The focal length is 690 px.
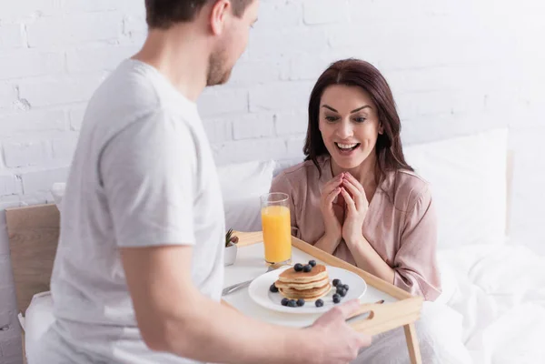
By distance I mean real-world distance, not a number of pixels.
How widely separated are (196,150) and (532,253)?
5.81 ft

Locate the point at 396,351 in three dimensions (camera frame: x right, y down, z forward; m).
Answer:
(0.30, 0.40, 1.63)

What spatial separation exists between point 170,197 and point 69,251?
0.25m

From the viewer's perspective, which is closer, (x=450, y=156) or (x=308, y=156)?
(x=308, y=156)

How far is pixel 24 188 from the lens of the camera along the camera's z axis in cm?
201

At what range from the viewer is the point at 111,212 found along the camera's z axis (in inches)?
36.0

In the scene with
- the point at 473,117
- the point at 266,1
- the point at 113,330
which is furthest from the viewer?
the point at 473,117

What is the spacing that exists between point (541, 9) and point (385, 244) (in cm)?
129

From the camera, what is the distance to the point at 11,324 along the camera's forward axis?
2090 millimetres

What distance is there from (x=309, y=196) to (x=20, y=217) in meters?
0.84

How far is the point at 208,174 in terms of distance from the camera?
37.3 inches

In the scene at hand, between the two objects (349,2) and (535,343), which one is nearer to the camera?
(535,343)

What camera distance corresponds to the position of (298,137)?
7.61 ft

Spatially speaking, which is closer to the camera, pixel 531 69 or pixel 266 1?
pixel 266 1

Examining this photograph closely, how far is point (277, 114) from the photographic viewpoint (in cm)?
227

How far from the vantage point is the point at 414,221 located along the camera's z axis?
71.5 inches

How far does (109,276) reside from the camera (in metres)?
0.97

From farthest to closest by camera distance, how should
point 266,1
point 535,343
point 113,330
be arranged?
point 266,1
point 535,343
point 113,330

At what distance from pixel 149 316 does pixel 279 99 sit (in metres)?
1.46

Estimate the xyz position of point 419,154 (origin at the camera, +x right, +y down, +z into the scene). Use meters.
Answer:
(0.51, -0.10, 2.37)

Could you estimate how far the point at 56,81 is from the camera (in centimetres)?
198

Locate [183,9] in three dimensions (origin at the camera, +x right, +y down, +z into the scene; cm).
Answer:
(-12, -23, 92)

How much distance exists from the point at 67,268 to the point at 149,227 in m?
0.25
